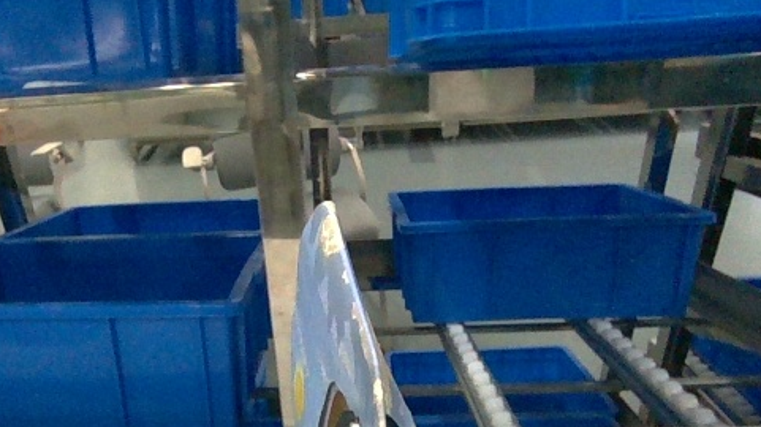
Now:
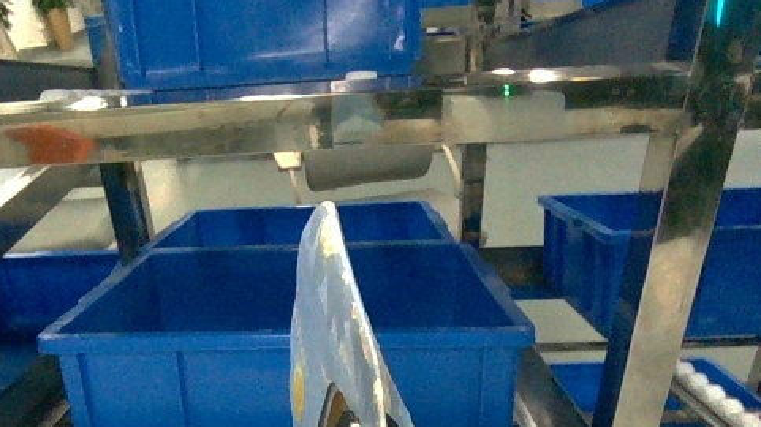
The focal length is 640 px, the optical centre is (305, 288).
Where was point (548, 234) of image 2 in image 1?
[391, 226]
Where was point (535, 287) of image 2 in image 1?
[387, 276]
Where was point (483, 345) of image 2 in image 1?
[192, 317]
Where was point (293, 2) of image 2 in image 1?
[61, 19]
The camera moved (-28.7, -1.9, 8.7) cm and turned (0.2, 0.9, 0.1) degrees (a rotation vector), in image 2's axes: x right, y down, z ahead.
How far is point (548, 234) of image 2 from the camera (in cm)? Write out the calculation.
Match in image 1: (391, 226)
Lens distortion: small
With the camera's turn undone = (391, 226) rotated by (-0.2, -0.9, -0.1) degrees = (381, 228)
Disparity in x = 381 - 548 = -167 px
Pixels from centre = 381 - 305 = 76 px
Depth = (focal length · move right - pixels from centre · move ahead) / disparity = (640 · (-28.7) - 76 · 8.7) / (-167) = (-18368 - 661.2) / (-167) = -19029.2 / (-167) = 113.9 cm
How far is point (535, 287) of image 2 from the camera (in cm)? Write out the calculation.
Match in image 1: (387, 276)
Lens distortion: small
With the camera's turn undone = (387, 276) rotated by (-0.2, -0.9, -0.1) degrees = (377, 278)
Disparity in x = 377 - 535 = -158 px
Pixels from centre = 377 - 305 = 72 px
Depth = (focal length · move right - pixels from centre · move ahead) / disparity = (640 · (-28.7) - 72 · 8.7) / (-158) = (-18368 - 626.4) / (-158) = -18994.4 / (-158) = 120.2 cm
